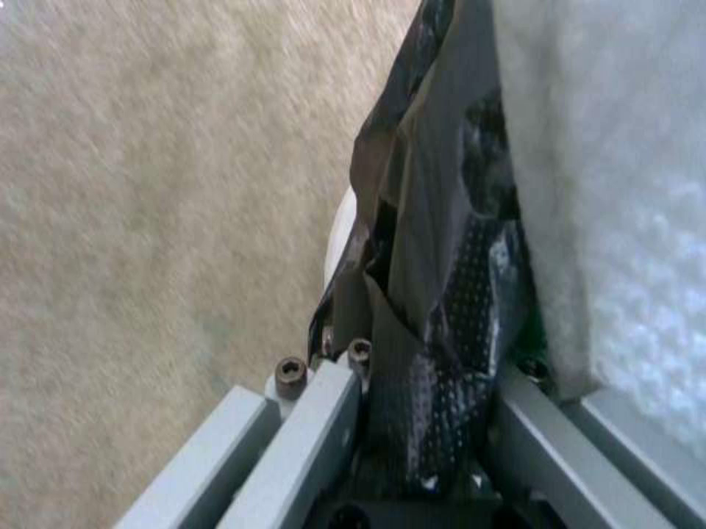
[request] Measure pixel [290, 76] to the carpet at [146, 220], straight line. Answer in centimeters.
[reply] About 18.7 centimeters, straight-line.
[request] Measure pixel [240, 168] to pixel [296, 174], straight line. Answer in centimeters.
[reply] About 5.9 centimeters, straight-line.
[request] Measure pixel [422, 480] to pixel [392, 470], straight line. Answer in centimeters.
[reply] About 0.7 centimeters, straight-line.
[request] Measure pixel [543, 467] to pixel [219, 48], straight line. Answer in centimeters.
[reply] About 39.1 centimeters, straight-line.
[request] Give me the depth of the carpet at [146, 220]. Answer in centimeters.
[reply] 32.5 centimeters or so.
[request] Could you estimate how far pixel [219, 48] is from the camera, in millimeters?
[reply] Roughly 362 millimeters from the viewpoint.
